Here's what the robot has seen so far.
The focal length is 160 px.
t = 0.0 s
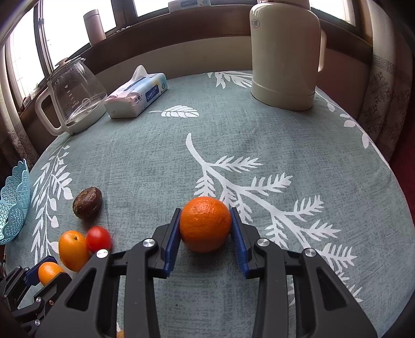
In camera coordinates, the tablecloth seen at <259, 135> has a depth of 18.3cm.
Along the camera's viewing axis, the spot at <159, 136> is 21.0cm out.
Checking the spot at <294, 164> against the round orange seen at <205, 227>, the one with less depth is the round orange seen at <205, 227>.
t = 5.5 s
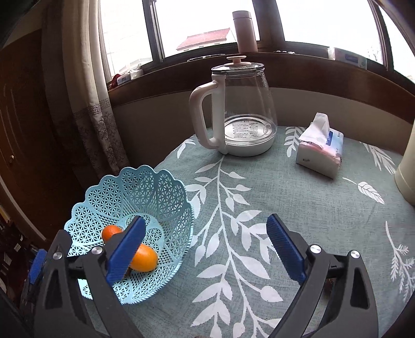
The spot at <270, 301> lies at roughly 12.2cm from the camera.
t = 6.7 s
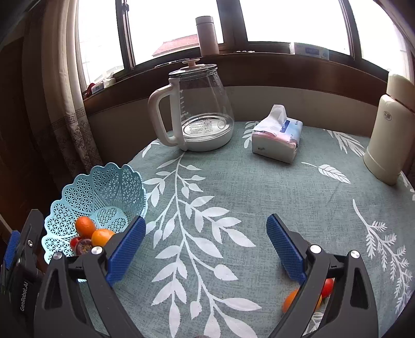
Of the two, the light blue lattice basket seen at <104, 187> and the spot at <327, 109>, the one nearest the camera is the light blue lattice basket seen at <104, 187>.
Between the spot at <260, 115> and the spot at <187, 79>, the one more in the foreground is the spot at <187, 79>.
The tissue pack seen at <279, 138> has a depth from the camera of 27.7cm.
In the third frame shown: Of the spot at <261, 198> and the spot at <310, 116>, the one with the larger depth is the spot at <310, 116>.
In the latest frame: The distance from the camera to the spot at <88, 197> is 24.9cm.
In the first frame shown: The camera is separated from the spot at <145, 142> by 20.5cm.
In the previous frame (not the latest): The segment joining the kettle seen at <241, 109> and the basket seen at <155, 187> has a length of 21.7cm.
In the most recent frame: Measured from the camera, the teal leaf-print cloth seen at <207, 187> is 26.7cm away.
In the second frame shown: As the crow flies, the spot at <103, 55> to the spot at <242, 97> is 112.1cm.
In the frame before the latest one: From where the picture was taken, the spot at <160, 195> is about 24.2cm away.
